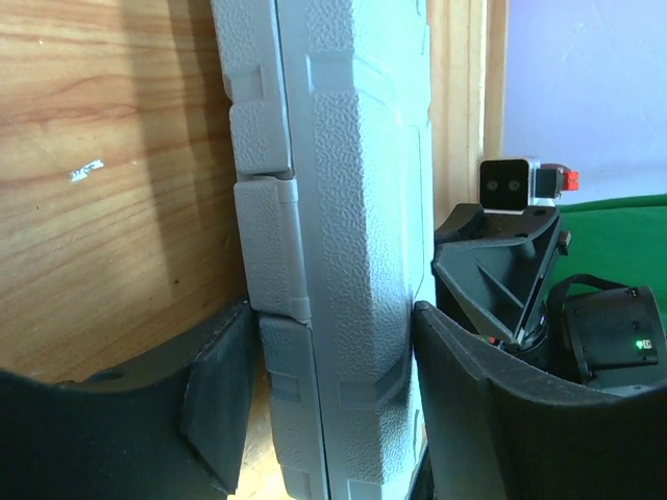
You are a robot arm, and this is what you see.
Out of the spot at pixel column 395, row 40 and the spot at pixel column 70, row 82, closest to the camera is the spot at pixel column 70, row 82.
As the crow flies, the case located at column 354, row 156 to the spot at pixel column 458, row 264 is 129 millimetres.
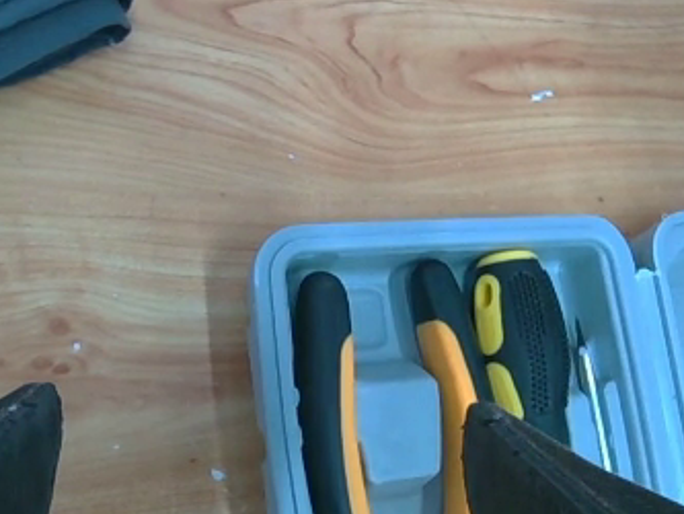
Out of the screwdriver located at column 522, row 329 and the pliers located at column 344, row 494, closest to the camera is the pliers.
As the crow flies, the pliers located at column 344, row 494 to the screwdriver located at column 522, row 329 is 69 millimetres.
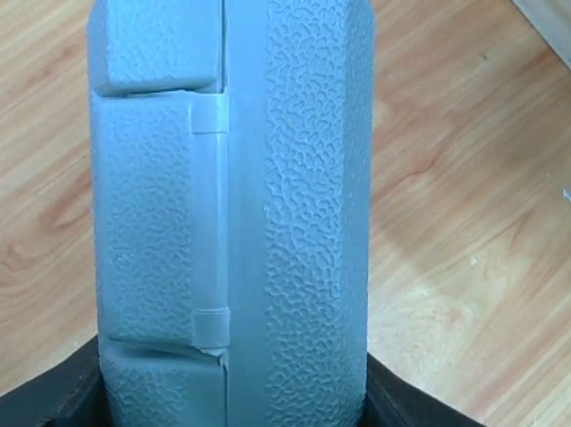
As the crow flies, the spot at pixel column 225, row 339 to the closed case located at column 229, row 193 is 22 millimetres.
